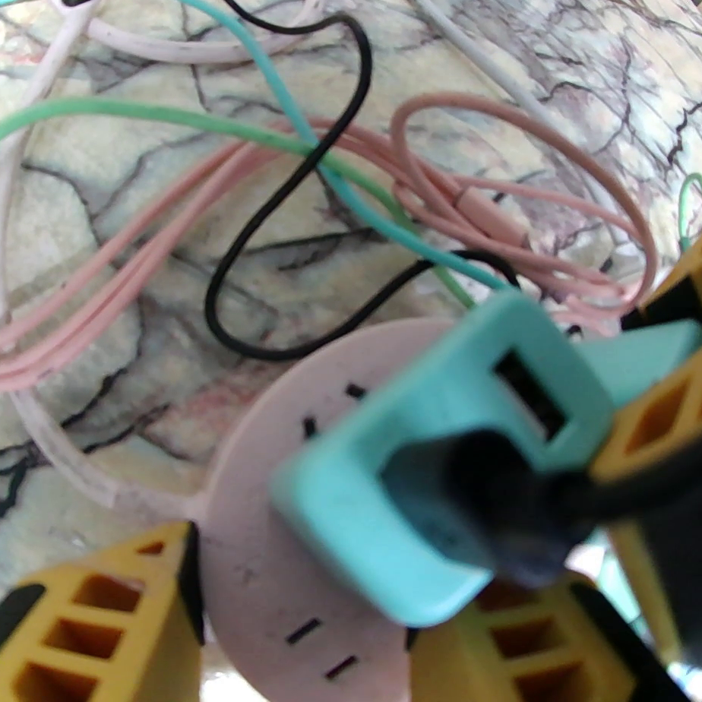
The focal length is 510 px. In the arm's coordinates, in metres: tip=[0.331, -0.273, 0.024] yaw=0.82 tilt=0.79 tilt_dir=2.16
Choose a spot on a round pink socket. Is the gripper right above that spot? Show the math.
Round pink socket: pixel (302, 638)
Spot straight below the gripper: (281, 532)
Offset right in the image: about 0.003 m
Offset up in the image: about -0.022 m
Image right, in the arm's axes = (cos(yaw), sin(yaw)) = (cos(0.82), sin(0.82)) = (0.682, 0.731)
Image up, in the arm's axes = (-sin(yaw), cos(yaw)) = (-0.731, 0.682)
Move = offset right * image right + offset up * image up = 0.003 * (0.682, 0.731) + (-0.022) * (-0.731, 0.682) = (0.018, -0.013) m
Target = tip + move = (0.331, -0.273) + (0.018, -0.013) = (0.349, -0.286) m
Length of the move = sqrt(0.018^2 + (-0.013)^2) = 0.022 m
Lined up (within 0.02 m)? 0.022 >= 0.02, so no
